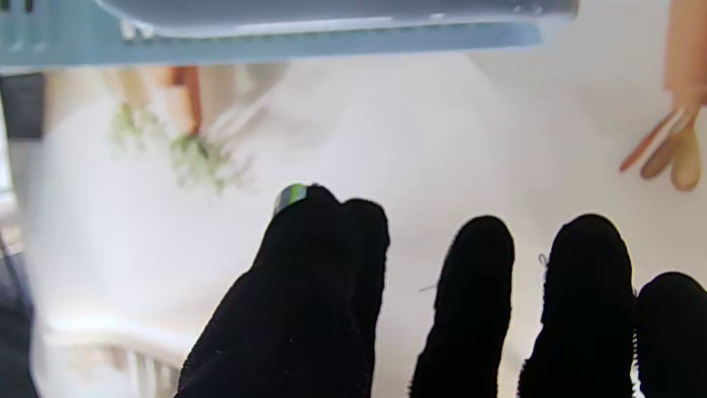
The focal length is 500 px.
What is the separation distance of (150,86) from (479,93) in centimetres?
58.3

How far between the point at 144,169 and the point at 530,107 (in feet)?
2.324

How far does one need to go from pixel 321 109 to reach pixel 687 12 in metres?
0.416

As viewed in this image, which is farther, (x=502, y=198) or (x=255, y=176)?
(x=255, y=176)

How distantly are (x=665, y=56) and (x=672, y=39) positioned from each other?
14mm

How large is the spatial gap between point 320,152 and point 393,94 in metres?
0.148

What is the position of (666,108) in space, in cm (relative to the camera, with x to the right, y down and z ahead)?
(26.6, -7.7, 40.2)

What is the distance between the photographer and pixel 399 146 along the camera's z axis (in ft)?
1.921

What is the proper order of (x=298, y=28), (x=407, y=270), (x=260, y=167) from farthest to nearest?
(x=260, y=167) > (x=407, y=270) > (x=298, y=28)

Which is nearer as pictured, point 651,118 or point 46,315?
point 651,118

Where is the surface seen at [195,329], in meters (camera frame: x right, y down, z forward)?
(-0.292, 0.245, 0.945)

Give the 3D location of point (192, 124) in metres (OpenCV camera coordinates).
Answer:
(-0.256, -0.118, 0.843)

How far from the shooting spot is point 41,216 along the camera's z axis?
1.124 meters

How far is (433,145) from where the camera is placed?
552 mm

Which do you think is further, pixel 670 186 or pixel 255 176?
pixel 255 176

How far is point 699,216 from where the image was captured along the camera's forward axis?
1.281 ft

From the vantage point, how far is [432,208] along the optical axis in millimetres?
569

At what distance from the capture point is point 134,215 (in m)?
0.973

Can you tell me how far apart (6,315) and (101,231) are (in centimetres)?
429.3

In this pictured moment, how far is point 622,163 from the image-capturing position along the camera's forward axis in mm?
429

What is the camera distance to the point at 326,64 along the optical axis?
638mm

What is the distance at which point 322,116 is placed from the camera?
662 mm

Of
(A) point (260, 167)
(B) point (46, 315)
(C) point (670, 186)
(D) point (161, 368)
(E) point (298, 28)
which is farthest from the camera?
(B) point (46, 315)
